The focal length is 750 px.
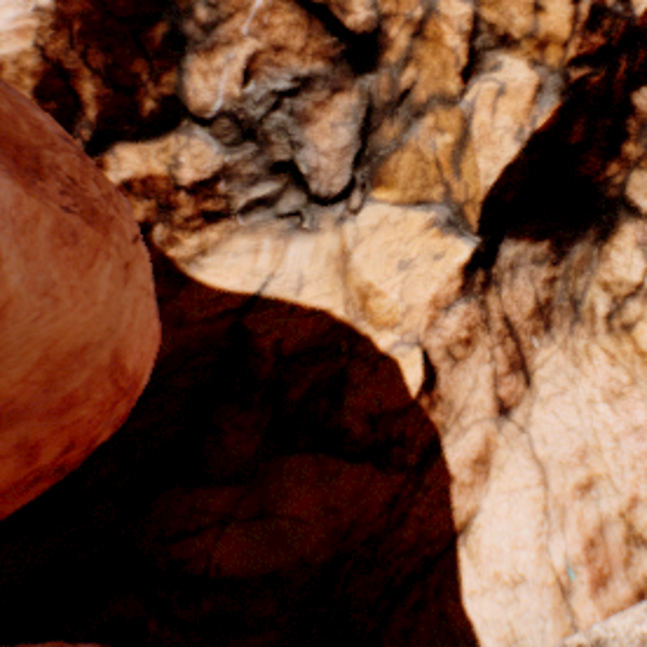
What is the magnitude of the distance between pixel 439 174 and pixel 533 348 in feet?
12.7

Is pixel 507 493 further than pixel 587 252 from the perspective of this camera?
No

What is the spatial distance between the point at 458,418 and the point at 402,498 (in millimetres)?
1766

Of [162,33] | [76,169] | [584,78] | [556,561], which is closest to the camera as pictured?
[76,169]

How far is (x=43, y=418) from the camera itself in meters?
6.72

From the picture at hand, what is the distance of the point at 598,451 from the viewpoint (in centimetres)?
1289

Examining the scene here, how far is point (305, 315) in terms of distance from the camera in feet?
47.3

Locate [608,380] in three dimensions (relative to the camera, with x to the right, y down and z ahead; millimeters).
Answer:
(5395, 1072, 13967)

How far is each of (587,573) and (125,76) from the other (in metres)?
12.8

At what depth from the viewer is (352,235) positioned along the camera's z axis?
15506 millimetres

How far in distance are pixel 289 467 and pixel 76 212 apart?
737cm

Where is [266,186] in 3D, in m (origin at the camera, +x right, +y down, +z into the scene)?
(-1.24, -3.13, 16.97)

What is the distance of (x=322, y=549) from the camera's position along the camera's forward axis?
11658 millimetres

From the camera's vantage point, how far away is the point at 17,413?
247 inches

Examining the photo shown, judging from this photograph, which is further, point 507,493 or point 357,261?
point 357,261

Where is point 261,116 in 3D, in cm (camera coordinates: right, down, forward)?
(-136, -466, 1659)

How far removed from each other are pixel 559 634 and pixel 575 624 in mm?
352

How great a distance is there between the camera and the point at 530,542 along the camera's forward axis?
12.0 m

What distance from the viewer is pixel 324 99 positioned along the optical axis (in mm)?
15905

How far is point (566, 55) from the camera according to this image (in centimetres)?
1282

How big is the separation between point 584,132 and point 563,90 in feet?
3.78

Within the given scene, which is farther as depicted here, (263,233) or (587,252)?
(263,233)

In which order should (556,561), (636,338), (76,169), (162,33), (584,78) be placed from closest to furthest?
(76,169) < (556,561) < (584,78) < (636,338) < (162,33)
